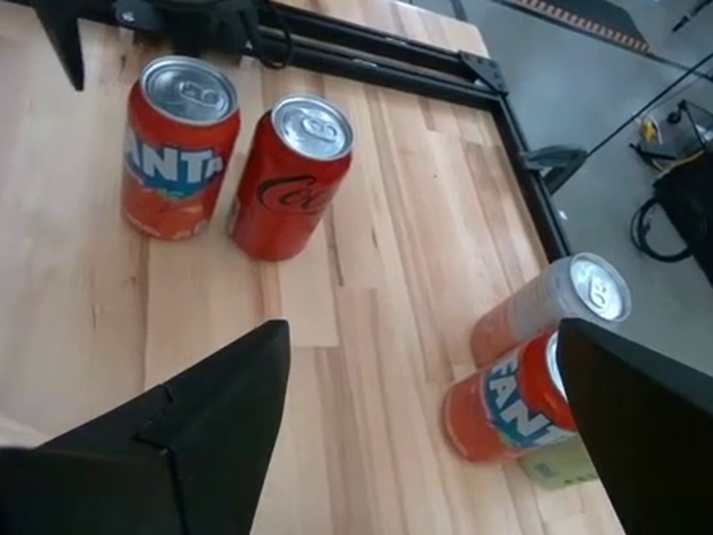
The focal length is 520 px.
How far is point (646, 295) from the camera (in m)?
1.98
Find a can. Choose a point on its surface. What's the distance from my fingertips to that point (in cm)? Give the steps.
Where the fingertips would meet: at (432, 338), depth ≈ 10.9 cm
Can: at (182, 100), depth ≈ 29.7 cm
Forward = object depth − fingertip depth = 29.7 − 10.9 = 18.8 cm
Right of the fingertips ≈ -12.4 cm
Down from the fingertips ≈ -10.3 cm
Distance = √(forward² + right² + down²) = √(18.8² + (-12.4)² + (-10.3)²) = 24.8 cm
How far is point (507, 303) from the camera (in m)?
0.41
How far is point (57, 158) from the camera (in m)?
0.38
